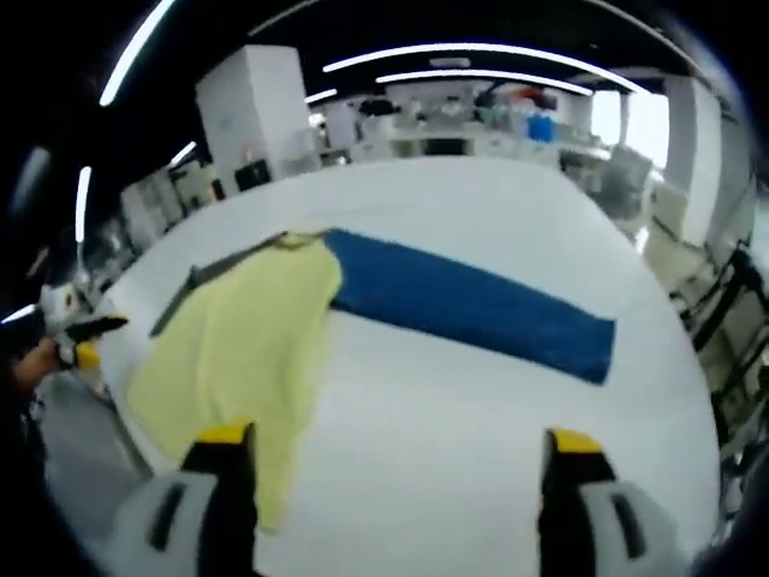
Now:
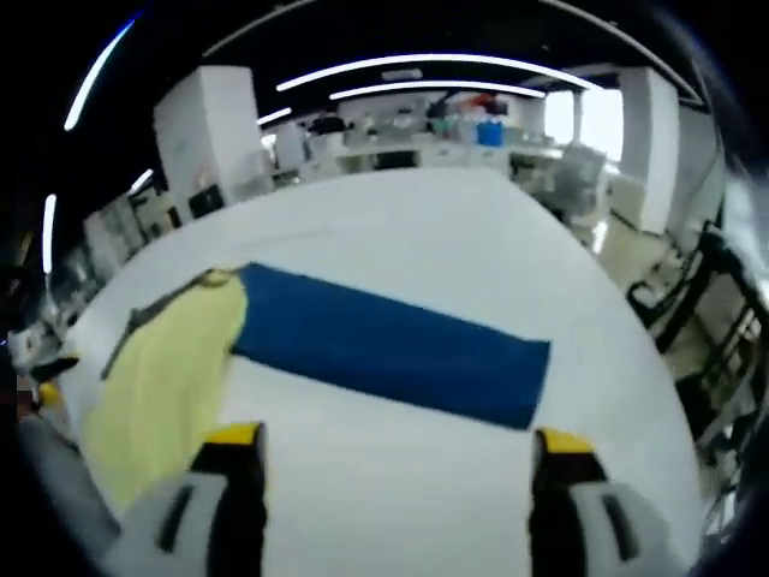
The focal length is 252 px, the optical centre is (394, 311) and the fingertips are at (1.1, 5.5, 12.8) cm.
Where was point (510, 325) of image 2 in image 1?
[580, 303]
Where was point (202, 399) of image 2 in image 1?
[301, 350]
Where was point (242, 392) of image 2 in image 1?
[343, 345]
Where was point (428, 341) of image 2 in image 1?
[517, 307]
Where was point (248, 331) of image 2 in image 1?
[347, 288]
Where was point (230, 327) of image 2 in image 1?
[328, 284]
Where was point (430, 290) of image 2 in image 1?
[506, 264]
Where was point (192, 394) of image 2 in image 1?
[289, 345]
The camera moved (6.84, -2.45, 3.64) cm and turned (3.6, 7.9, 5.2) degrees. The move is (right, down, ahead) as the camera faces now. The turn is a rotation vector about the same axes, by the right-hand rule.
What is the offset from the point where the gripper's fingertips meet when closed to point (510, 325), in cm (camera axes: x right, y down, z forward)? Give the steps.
In image 1: (580, 303)
Lens distortion: too large to triangulate
Depth by eye ≈ 22.4 cm
Right of the camera ≈ 11.1 cm
Down from the camera ≈ 1.3 cm
Offset = (right, down, depth) - fingertips = (11.1, 1.3, 22.4) - (1.1, 5.5, 12.8) = (10.0, -4.2, 9.6) cm
Between the fingers? no
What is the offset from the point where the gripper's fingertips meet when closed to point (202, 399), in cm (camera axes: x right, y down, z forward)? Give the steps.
In image 1: (301, 350)
Lens distortion: too large to triangulate
Depth by eye ≈ 18.4 cm
Right of the camera ≈ -18.9 cm
Down from the camera ≈ 8.7 cm
Offset = (right, down, depth) - fingertips = (-18.9, 8.7, 18.4) - (1.1, 5.5, 12.8) = (-20.0, 3.2, 5.6) cm
Between the fingers? no
